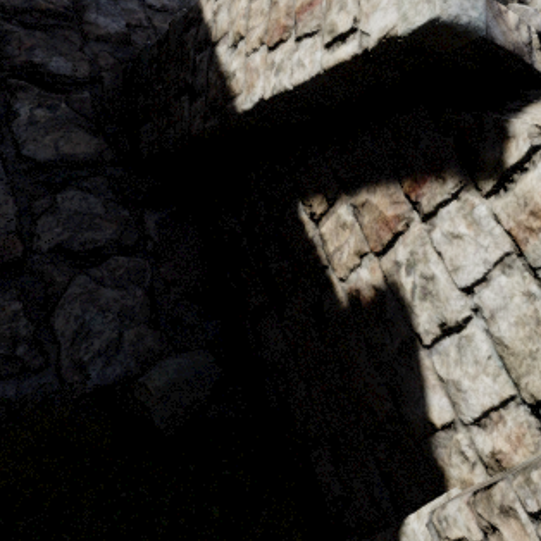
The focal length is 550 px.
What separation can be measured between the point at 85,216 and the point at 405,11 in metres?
4.02

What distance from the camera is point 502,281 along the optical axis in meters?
2.76

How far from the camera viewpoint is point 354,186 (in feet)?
12.0

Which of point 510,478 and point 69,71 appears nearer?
point 510,478

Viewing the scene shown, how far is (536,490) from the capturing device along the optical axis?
241 cm

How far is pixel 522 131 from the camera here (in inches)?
97.2

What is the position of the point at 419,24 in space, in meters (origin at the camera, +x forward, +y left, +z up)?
(2.26, -0.66, 1.11)

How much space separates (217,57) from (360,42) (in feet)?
6.13

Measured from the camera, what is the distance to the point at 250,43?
12.3 ft

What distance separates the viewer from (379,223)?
350 centimetres

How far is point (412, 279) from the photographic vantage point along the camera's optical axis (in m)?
3.33

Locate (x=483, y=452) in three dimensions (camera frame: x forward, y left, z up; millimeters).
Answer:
(3093, -1185, -981)

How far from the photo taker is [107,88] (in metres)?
6.44

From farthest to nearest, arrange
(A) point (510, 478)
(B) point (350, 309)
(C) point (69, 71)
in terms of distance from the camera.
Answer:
(C) point (69, 71), (B) point (350, 309), (A) point (510, 478)

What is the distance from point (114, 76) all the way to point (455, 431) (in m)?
5.43

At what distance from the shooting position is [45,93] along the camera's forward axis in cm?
610

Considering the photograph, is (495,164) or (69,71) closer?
(495,164)

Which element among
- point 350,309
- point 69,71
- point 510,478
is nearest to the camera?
point 510,478

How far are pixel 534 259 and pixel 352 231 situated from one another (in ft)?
4.66

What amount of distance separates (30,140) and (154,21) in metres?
2.71

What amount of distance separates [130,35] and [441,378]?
5919 mm

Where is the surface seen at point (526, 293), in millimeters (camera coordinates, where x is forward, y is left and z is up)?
(2643, -1282, -116)
